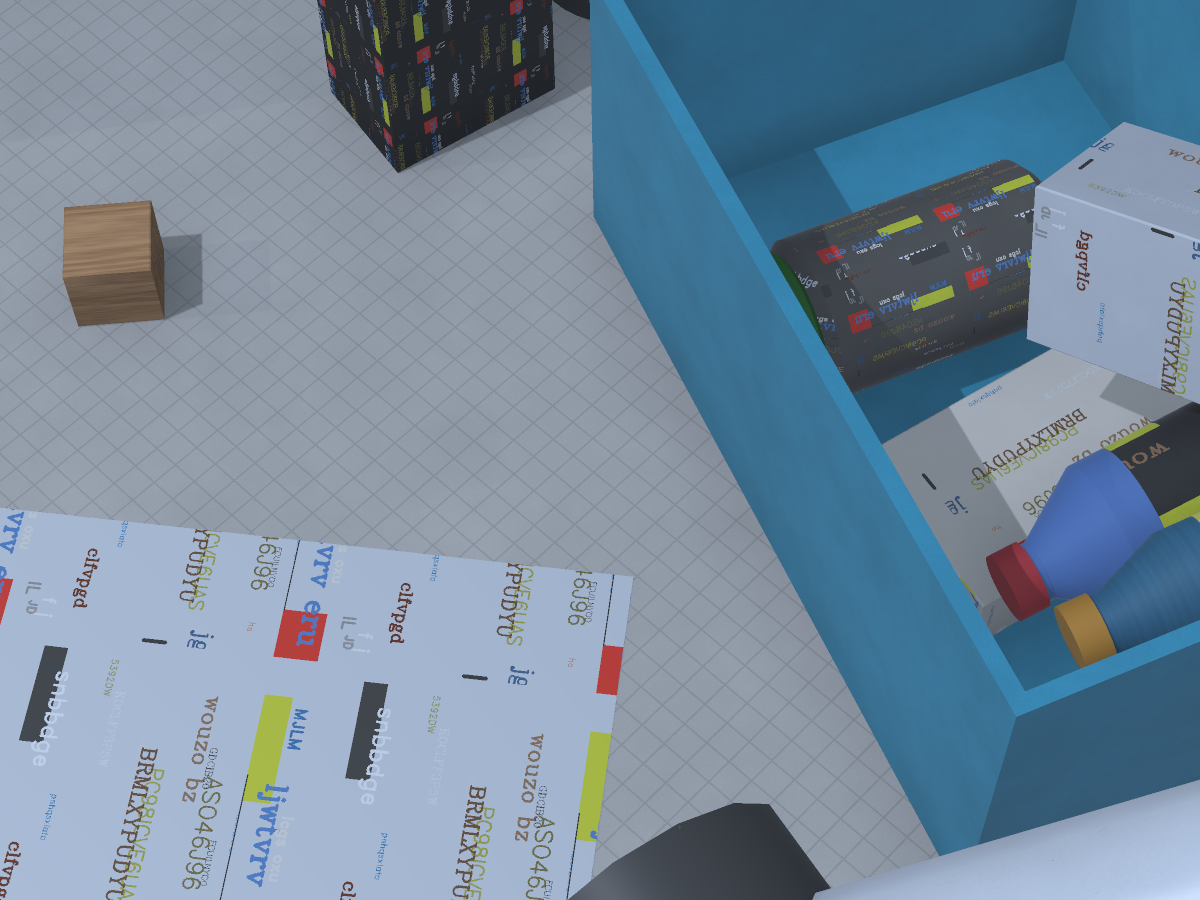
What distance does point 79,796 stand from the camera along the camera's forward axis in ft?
3.497

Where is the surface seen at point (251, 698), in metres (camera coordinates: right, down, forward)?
(-0.149, 0.107, 1.089)

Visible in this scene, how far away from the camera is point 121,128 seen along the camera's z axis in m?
1.255

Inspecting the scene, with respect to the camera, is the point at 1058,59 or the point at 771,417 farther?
the point at 1058,59

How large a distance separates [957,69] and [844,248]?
16.9 cm

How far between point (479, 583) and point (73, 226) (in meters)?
0.256

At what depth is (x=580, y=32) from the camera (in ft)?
4.215

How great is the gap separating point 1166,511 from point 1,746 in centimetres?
49.5

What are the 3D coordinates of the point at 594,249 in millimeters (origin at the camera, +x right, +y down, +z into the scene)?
(-3, -96, 1213)

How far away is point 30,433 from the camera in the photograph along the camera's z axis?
1.161 m

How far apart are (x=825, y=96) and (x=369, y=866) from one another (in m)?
0.427

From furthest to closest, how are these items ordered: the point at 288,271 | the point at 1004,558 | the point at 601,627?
the point at 288,271 > the point at 601,627 > the point at 1004,558

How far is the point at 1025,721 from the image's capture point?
2.959ft

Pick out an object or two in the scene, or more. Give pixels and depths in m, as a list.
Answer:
- bottle (1103, 514): 1.019 m
- jar (917, 273): 1.112 m

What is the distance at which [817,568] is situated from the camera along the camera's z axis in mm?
1069

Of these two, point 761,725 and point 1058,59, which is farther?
point 1058,59

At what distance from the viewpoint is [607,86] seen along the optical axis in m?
1.115

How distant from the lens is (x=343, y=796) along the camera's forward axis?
106.5cm
